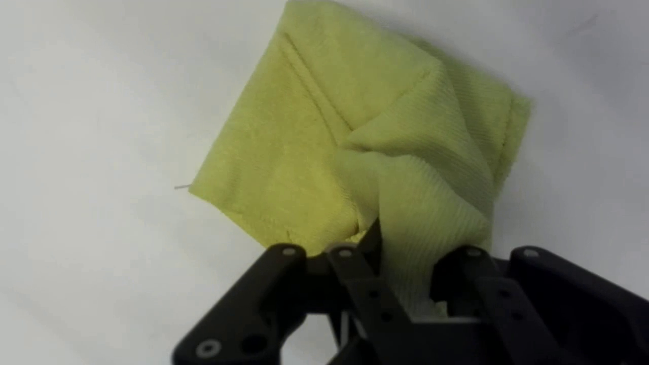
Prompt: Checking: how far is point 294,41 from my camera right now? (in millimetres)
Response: Around 195mm.

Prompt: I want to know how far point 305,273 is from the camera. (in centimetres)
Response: Estimated at 11.5cm.

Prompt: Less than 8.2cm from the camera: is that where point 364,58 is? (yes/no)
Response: No

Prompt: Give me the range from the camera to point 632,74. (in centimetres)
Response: Somewhere near 20.8cm.

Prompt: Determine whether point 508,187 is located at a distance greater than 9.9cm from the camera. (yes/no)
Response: Yes

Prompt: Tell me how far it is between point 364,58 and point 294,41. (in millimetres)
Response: 40mm or so.

